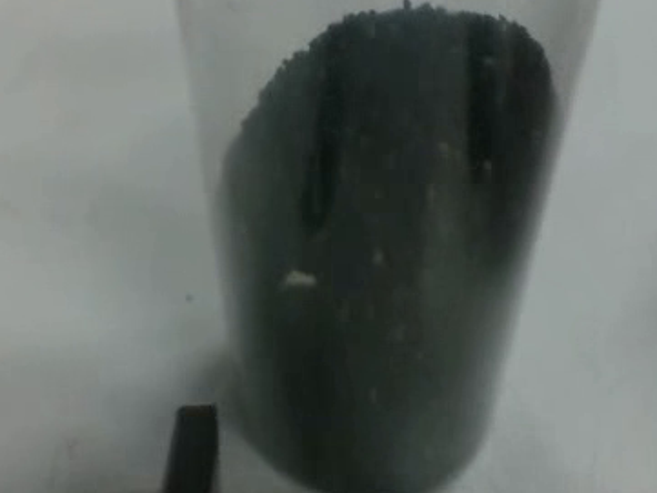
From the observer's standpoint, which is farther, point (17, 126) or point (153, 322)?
point (17, 126)

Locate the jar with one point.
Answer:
[390,170]

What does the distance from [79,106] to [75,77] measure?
13mm

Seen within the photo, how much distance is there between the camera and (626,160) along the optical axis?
321 mm

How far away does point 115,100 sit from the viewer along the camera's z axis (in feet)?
1.111

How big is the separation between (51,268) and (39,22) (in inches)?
3.99

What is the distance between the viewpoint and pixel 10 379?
0.918ft

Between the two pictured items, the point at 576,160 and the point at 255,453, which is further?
the point at 576,160

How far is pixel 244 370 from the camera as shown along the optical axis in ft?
0.832

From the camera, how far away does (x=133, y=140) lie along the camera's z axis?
1.078 feet

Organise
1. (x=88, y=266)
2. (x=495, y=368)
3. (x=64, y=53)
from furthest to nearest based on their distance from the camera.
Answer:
1. (x=64, y=53)
2. (x=88, y=266)
3. (x=495, y=368)

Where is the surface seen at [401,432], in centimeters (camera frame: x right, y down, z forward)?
(1.5, 4.0, 23.6)

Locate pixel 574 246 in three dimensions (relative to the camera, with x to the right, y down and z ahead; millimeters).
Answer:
(67, 0, 303)

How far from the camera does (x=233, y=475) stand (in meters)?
0.261

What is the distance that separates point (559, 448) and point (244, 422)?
7.6 cm

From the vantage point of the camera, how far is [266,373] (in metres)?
0.235

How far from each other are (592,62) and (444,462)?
0.491 ft

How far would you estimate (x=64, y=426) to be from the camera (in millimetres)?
271
